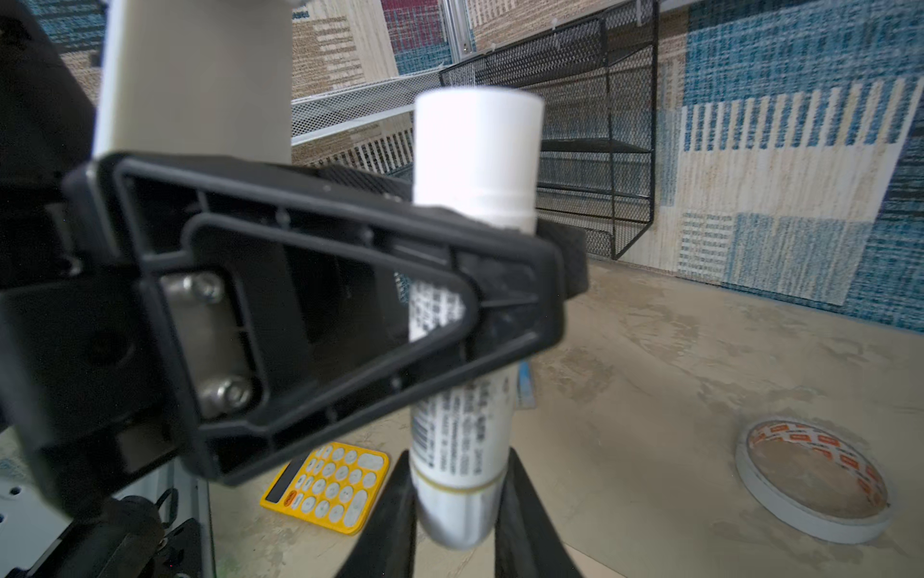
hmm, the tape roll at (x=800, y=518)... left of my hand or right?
Right, judging by the image.
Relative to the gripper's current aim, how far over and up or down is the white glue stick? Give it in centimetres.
You'd go 0 cm right and 9 cm up.
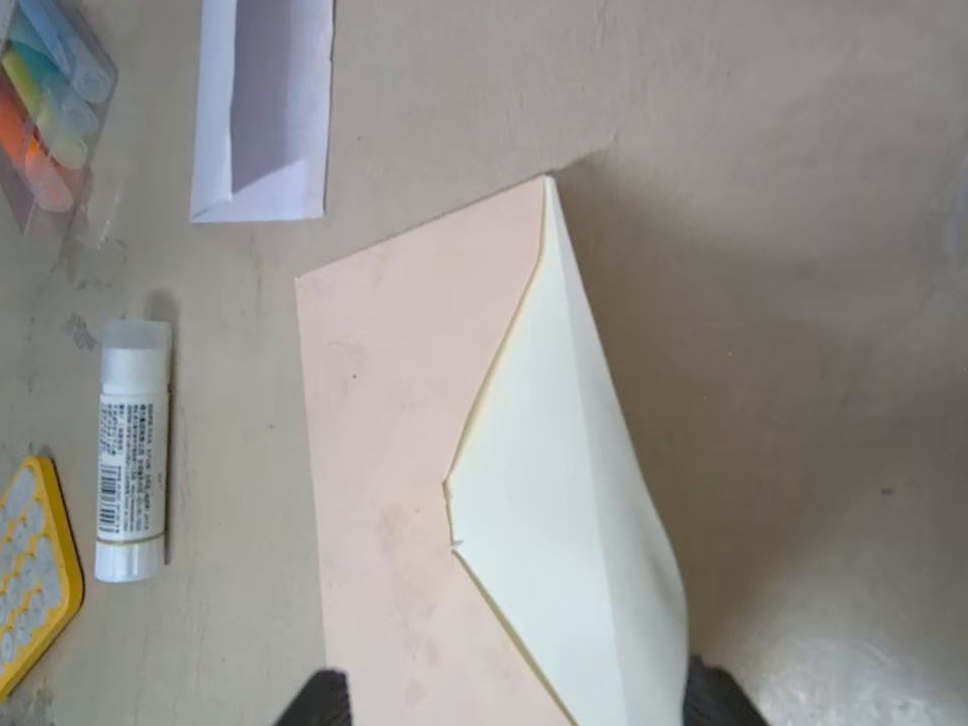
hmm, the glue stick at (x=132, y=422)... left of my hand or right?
Left, judging by the image.
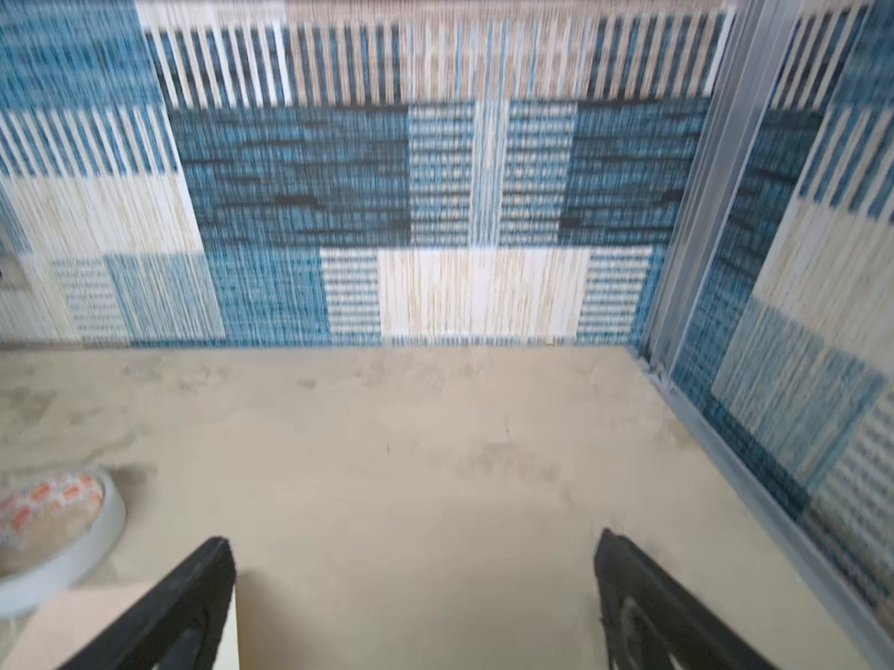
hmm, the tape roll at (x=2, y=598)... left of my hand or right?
Left, judging by the image.
